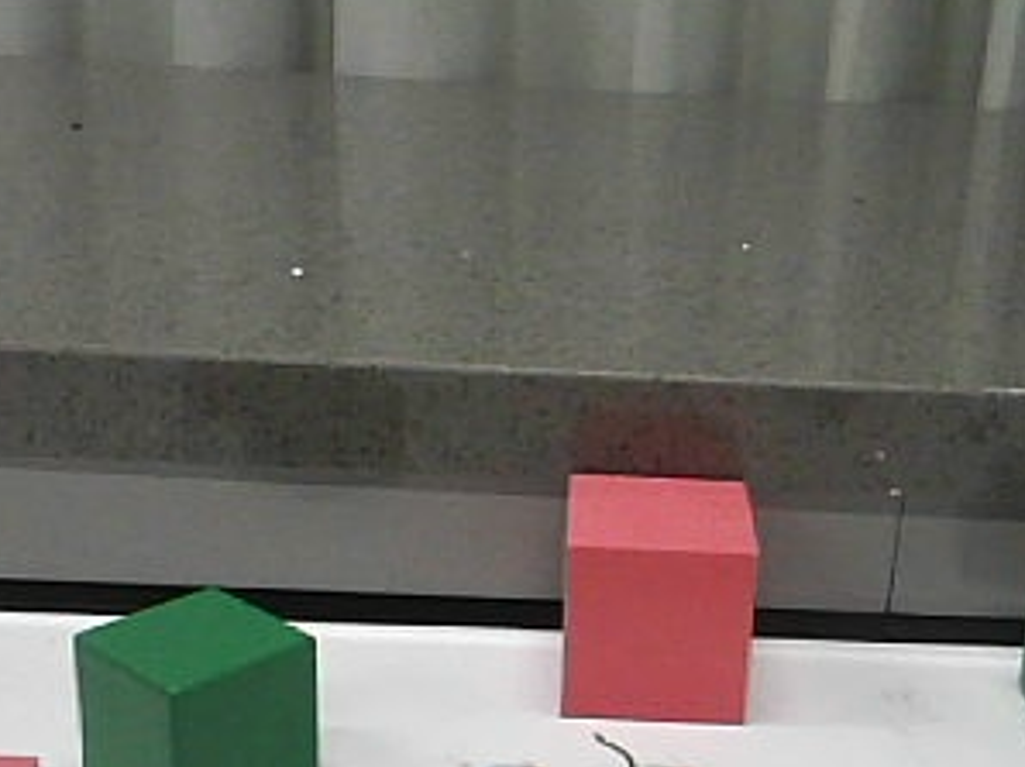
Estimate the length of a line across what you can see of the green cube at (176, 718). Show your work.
Real span ≈ 6.3 cm
Edges: (84, 725), (313, 708)
Span in pixels = sqrt((313 - 84)^2 + (725 - 708)^2) = 230 px
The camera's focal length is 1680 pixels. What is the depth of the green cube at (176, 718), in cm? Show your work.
Distance = focal length * real span / span in pixels = 1680 * 6.3 / 230 = 46.0 cm
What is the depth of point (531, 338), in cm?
59.3
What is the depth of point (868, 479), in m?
0.576
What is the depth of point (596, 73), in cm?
114.7
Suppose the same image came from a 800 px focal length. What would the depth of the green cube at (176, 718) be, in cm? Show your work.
Distance = focal length * real span / span in pixels = 800 * 6.3 / 230 = 21.9 cm
